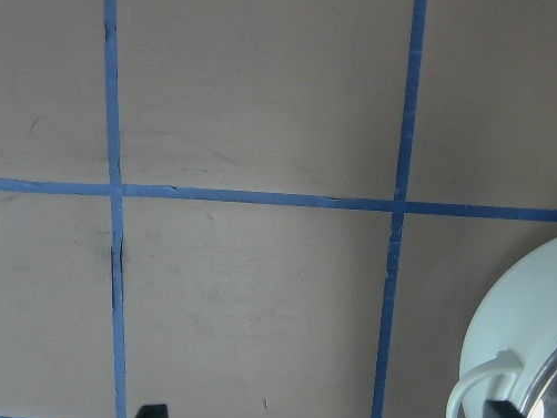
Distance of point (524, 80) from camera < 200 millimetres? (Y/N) N
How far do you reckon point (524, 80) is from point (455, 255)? roughly 147 millimetres
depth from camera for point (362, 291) roughly 439 millimetres
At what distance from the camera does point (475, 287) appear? roughly 430 millimetres
